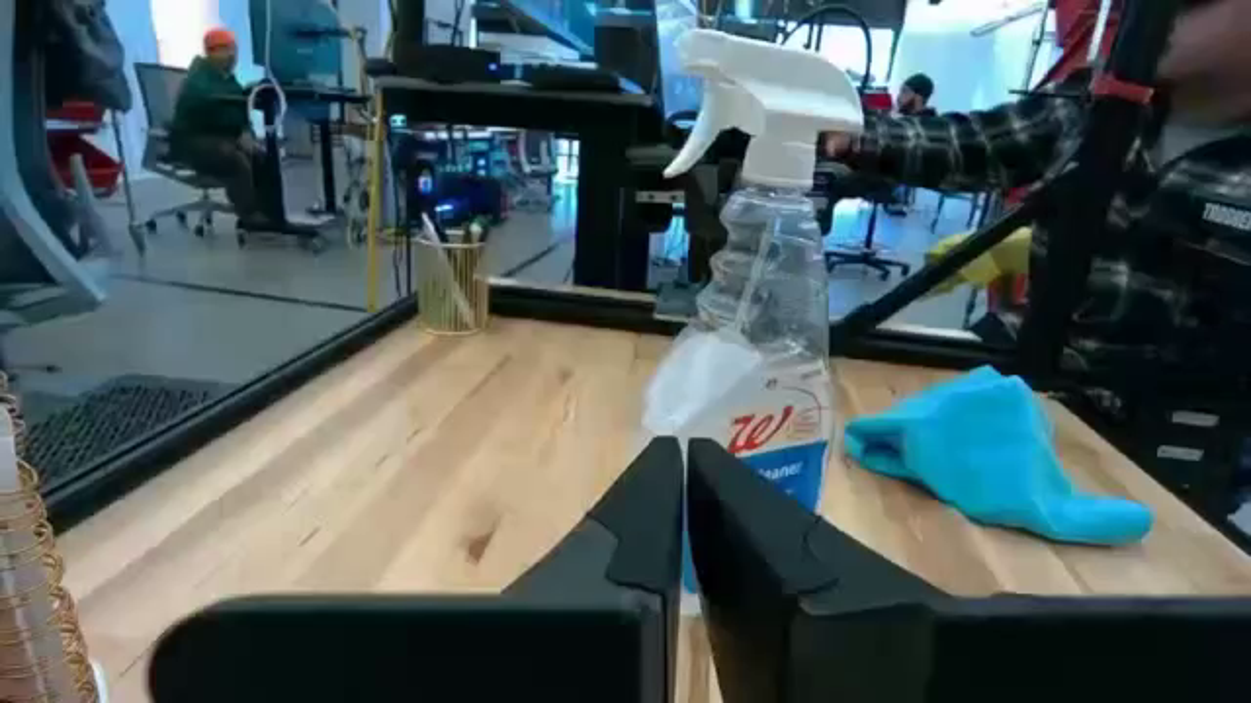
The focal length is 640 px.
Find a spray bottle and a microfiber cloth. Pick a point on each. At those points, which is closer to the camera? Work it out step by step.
Spray bottle: pixel (739, 391), depth: about 28.2 cm
Microfiber cloth: pixel (958, 440), depth: about 43.9 cm
Depths: 28.2 < 43.9
Answer: spray bottle
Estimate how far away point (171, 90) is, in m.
3.954
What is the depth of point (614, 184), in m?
1.053
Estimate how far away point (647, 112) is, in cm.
102.3
